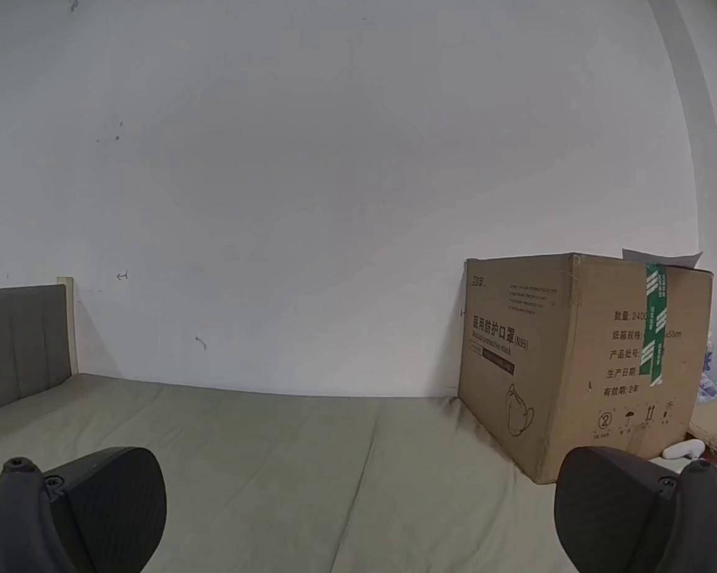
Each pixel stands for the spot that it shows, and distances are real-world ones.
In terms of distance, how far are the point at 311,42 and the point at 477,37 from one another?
2.225 feet

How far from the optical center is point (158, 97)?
107.7cm

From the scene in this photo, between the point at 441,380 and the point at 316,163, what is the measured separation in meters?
0.874

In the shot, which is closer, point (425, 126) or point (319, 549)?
point (319, 549)

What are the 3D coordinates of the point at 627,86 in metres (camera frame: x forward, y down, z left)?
(1.219, -0.999, -1.345)

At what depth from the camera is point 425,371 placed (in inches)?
47.08

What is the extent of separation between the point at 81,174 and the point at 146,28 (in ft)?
2.255

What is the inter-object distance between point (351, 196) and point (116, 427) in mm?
998

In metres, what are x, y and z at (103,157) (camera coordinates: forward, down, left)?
(1.070, -0.503, 0.992)

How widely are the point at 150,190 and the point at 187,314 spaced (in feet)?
1.559

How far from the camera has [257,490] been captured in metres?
0.577

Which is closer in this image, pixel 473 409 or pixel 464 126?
pixel 473 409

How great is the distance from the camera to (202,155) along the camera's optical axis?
3.623 feet

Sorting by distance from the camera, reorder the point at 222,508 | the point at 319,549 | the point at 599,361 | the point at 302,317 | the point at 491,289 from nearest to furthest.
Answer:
the point at 319,549 → the point at 222,508 → the point at 599,361 → the point at 491,289 → the point at 302,317

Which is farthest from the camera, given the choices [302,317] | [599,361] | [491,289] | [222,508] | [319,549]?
[302,317]

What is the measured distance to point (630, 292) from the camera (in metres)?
0.596

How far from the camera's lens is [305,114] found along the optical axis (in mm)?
1125

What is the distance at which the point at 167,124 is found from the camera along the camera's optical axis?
1087 millimetres

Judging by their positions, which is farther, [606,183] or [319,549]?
[606,183]

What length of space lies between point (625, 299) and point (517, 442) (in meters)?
0.410

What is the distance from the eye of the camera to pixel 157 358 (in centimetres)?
112.4

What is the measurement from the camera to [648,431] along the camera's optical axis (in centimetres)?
61.2

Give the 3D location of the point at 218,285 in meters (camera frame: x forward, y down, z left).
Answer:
(1.131, -0.004, 0.474)
